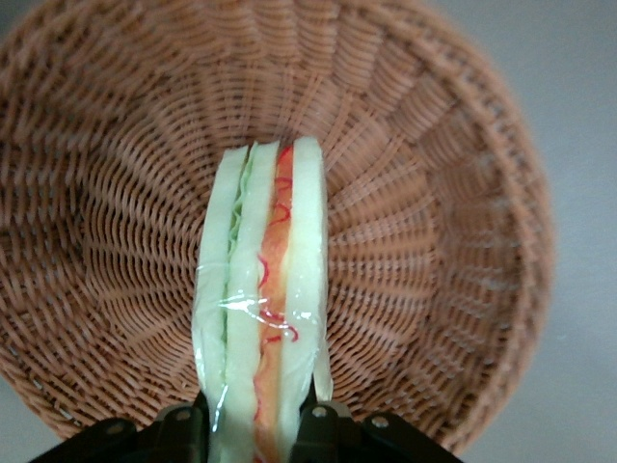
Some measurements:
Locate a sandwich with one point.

(261, 309)

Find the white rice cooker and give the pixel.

not in frame

